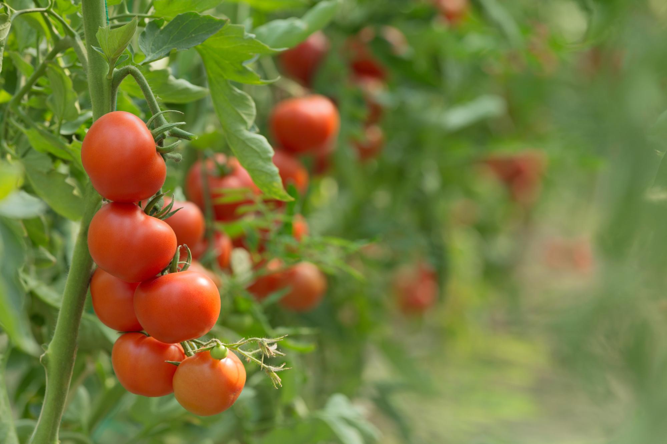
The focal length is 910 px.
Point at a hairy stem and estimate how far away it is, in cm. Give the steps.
Location: (146, 95)
Endpoints: (116, 69), (188, 139)
Apparent span = sqrt((188 - 116)**2 + (139 - 69)**2) = 100 px
Physical span ~ 7.3 cm
Distance from the camera = focal length * physical span / apparent span = 910 * 7.3 / 100 = 66.4 cm
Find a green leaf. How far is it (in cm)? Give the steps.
Location: (241, 135)
Endpoints: (205, 59), (278, 199)
Apparent span = sqrt((278 - 205)**2 + (199 - 59)**2) = 158 px
Physical span ~ 13.3 cm
Distance from the camera = focal length * physical span / apparent span = 910 * 13.3 / 158 = 76.6 cm
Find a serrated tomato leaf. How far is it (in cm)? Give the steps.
Location: (177, 35)
Endpoints: (139, 47), (228, 20)
Apparent span = sqrt((228 - 139)**2 + (47 - 20)**2) = 93 px
Physical span ~ 7.1 cm
Distance from the camera = focal length * physical span / apparent span = 910 * 7.1 / 93 = 69.5 cm
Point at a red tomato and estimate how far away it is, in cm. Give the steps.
Location: (122, 158)
Endpoints: (100, 117), (143, 199)
Apparent span = sqrt((143 - 100)**2 + (199 - 117)**2) = 93 px
Physical span ~ 6.5 cm
Distance from the camera = focal length * physical span / apparent span = 910 * 6.5 / 93 = 63.6 cm
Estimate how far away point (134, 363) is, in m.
0.700
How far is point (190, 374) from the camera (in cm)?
68.1
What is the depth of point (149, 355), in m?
0.700
